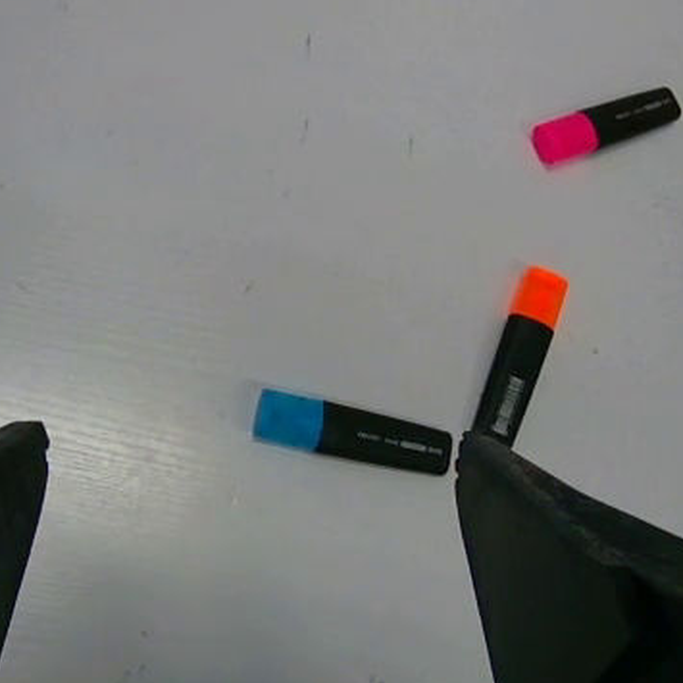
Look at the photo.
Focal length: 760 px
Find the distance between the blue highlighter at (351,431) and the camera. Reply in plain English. Maybe 38.5 cm.
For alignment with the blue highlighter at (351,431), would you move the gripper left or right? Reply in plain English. It's right for the blue highlighter at (351,431).
